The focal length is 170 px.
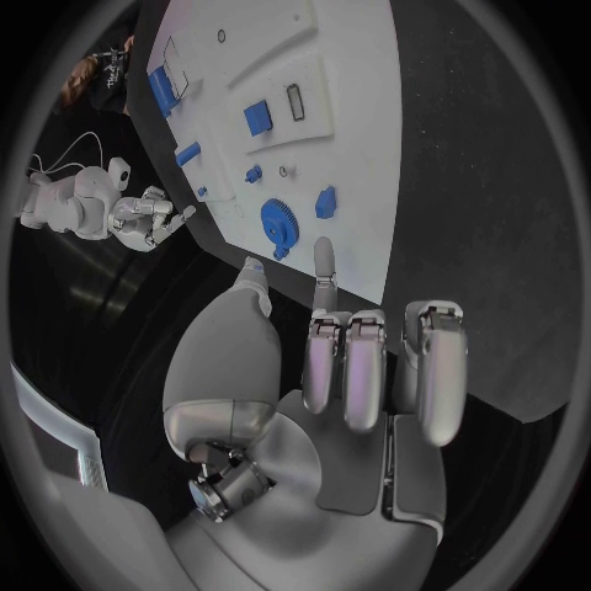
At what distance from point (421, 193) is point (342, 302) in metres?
0.19

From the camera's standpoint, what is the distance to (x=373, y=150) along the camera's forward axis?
0.10 meters

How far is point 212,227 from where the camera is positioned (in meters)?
0.42

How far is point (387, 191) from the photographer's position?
0.11m

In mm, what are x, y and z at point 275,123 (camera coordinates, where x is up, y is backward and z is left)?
(124, -117, 20)

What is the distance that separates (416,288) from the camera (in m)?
0.15

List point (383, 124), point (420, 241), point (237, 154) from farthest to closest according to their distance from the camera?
point (237, 154) > point (420, 241) > point (383, 124)

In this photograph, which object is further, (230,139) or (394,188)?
(230,139)

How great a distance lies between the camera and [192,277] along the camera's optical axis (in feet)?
3.44

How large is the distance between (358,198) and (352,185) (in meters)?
0.01

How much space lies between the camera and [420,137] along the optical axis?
0.07m

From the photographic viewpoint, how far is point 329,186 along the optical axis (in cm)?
14.2

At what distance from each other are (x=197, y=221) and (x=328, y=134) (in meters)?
0.52

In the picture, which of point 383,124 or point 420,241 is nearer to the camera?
point 383,124

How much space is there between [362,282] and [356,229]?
0.204ft

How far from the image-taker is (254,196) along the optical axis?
0.708ft

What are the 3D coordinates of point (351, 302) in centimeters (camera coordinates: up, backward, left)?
(-0.8, -25.4, -8.6)

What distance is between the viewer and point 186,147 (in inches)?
7.75

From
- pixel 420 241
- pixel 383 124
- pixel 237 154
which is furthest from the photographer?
pixel 237 154

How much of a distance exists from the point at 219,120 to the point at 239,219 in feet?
0.50

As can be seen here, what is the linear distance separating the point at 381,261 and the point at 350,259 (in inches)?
1.49

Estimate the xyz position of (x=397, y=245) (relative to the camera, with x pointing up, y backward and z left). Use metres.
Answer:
(0.039, -0.138, -0.095)

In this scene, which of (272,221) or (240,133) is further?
(272,221)
